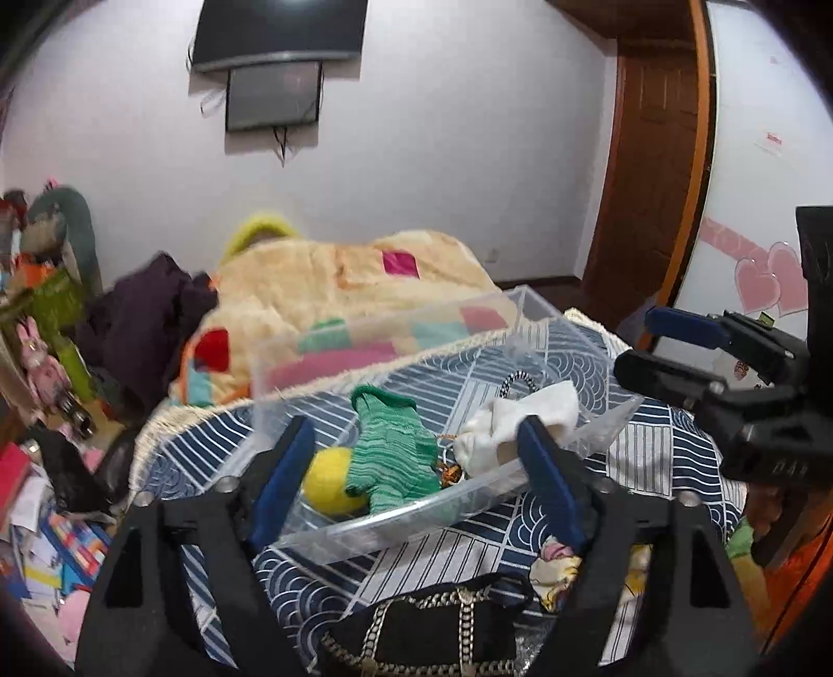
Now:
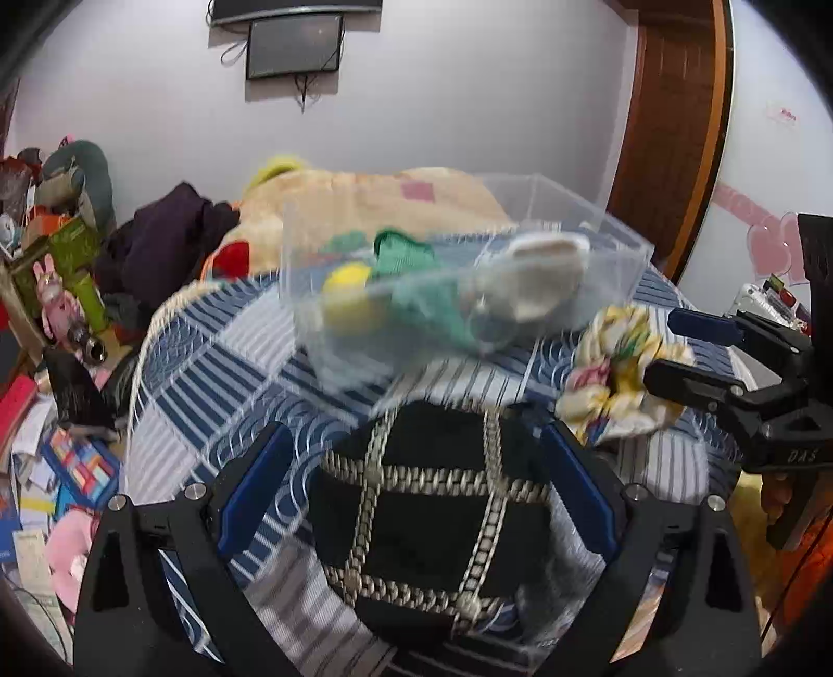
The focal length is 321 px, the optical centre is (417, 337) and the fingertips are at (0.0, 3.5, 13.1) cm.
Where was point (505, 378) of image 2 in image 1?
[483, 548]
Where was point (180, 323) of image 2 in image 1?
[167, 461]
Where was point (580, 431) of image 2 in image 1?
[550, 596]
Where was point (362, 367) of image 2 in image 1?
[348, 545]
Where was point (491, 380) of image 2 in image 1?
[470, 552]
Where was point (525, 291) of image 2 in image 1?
[505, 459]
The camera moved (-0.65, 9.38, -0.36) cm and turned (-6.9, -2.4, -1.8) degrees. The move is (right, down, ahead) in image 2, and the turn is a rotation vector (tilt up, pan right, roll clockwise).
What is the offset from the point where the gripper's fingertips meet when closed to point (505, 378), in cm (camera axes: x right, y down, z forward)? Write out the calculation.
In image 1: (483, 548)
Lens distortion: too large to triangulate
Depth ≈ 19.9 cm
Right of the camera ≈ 5.6 cm
Down from the camera ≈ 2.6 cm
From the fingertips = (right, down, depth) − fingertips = (5.6, 2.6, 19.9) − (0.0, 3.5, 13.1) = (5.6, -0.9, 6.8) cm
Between the fingers? no
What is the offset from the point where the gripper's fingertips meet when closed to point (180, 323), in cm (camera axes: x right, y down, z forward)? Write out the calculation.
In image 1: (167, 461)
Lens distortion: too large to triangulate
Depth ≈ 23.4 cm
Right of the camera ≈ -21.6 cm
Down from the camera ≈ -1.3 cm
From the fingertips = (right, down, depth) − fingertips = (-21.6, -1.3, 23.4) − (0.0, 3.5, 13.1) = (-21.6, -4.8, 10.3) cm
Between the fingers? no
